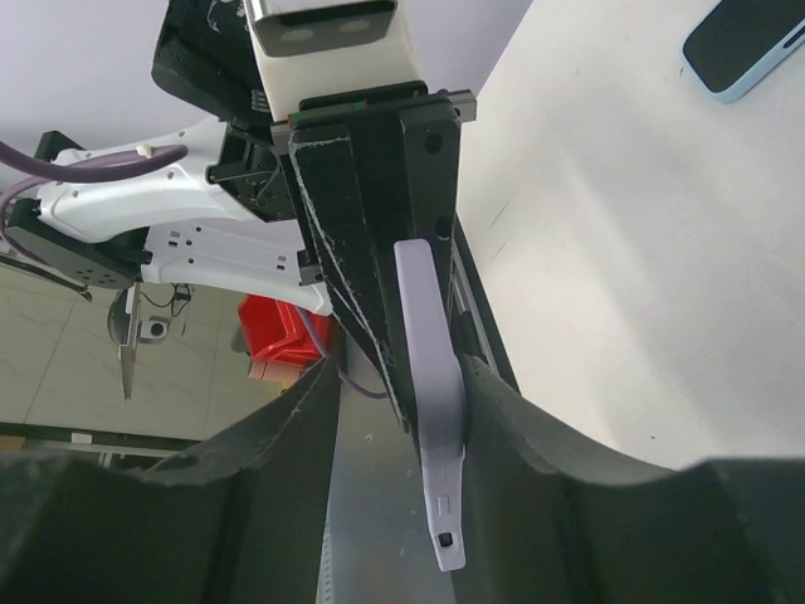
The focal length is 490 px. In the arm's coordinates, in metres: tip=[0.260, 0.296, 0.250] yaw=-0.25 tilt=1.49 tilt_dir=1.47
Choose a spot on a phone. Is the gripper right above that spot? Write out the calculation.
Phone: at (742, 40)
Going straight down, the gripper lands: right of the image
Error right in the image ~ 0.058 m (as if seen from straight overhead; perspective puts the point's pixel left of the landing spot)
Error up in the image ~ 0.248 m
Image right, in the arm's axes = (cos(yaw), sin(yaw)) = (cos(-0.25), sin(-0.25)) = (0.969, -0.247)
Image up, in the arm's axes = (-sin(yaw), cos(yaw)) = (0.247, 0.969)
Move = error right * image right + error up * image up = 0.058 * (0.969, -0.247) + 0.248 * (0.247, 0.969) = (0.117, 0.226) m
New position = tip + move = (0.260, 0.296) + (0.117, 0.226) = (0.377, 0.522) m
Distance to move = sqrt(0.117**2 + 0.226**2) = 0.254 m
Lined up (within 0.02 m)? 0.254 >= 0.02, so no
